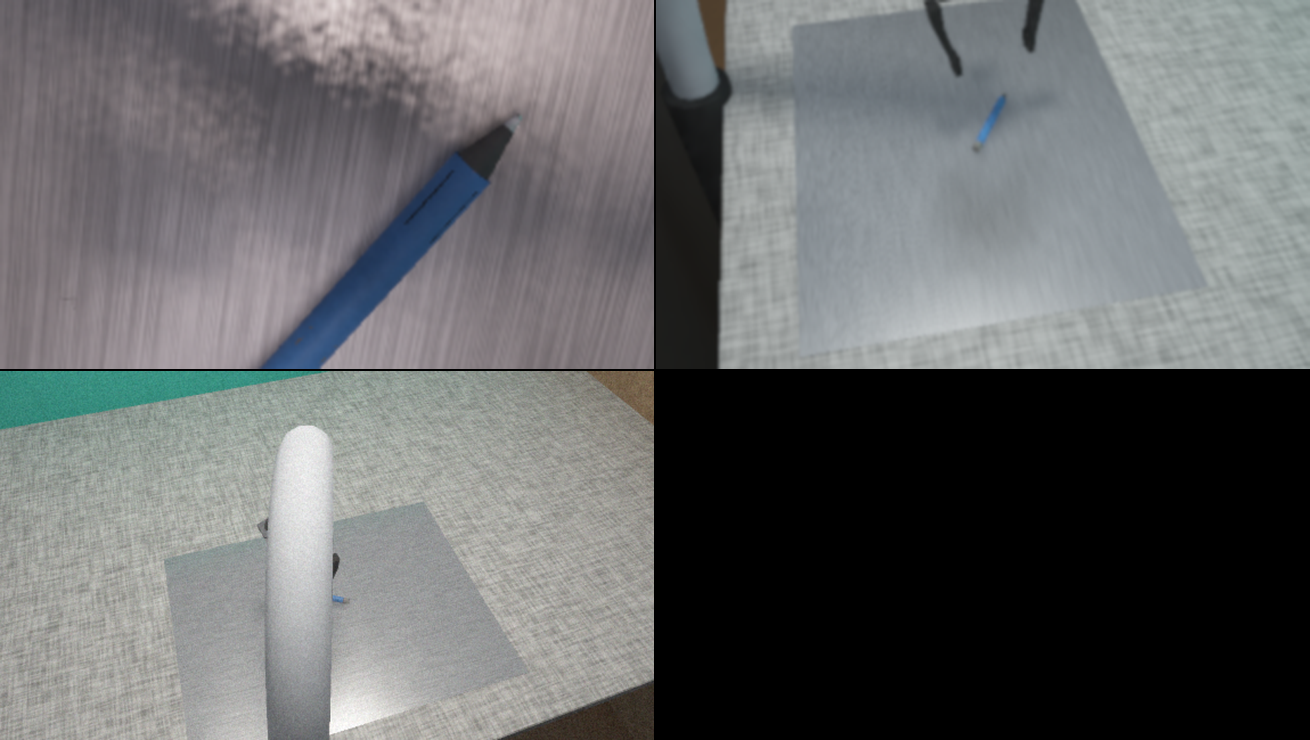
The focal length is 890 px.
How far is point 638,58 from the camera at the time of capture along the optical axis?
19.9 cm

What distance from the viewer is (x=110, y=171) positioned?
0.215 metres

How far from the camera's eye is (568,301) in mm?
214

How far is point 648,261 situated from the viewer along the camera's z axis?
0.690 ft

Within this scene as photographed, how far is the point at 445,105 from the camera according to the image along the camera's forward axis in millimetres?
205

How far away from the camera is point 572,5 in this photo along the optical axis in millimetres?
198
